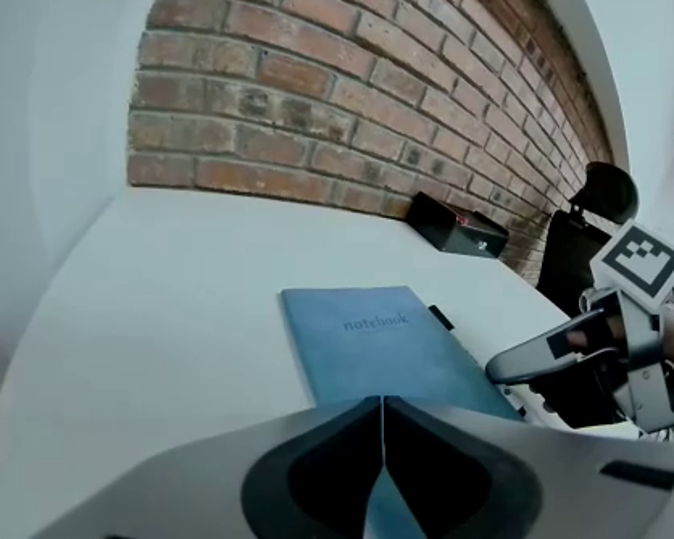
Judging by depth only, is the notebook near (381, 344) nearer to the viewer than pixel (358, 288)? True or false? true
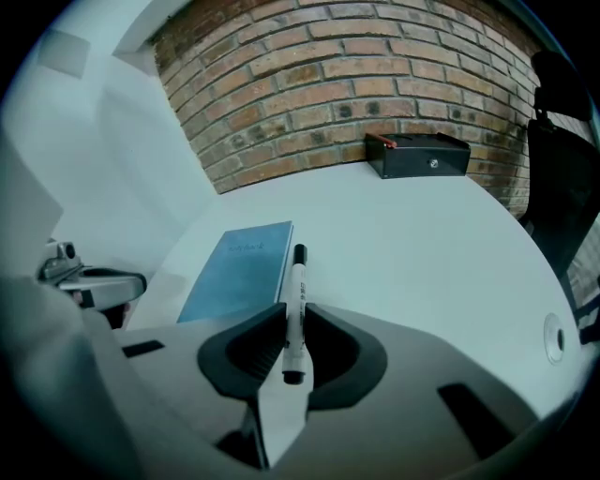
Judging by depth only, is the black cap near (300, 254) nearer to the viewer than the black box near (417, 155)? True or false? true
